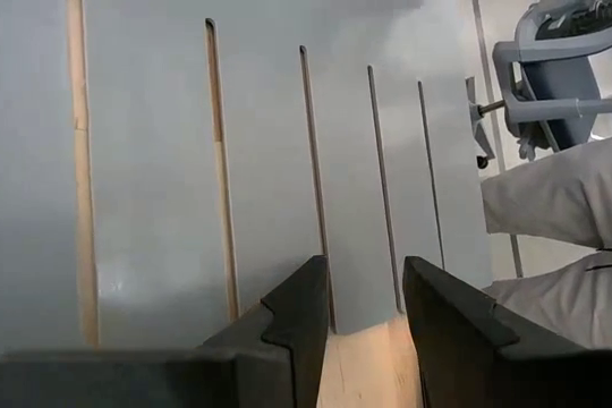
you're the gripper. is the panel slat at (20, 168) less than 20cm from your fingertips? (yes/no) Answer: Yes.
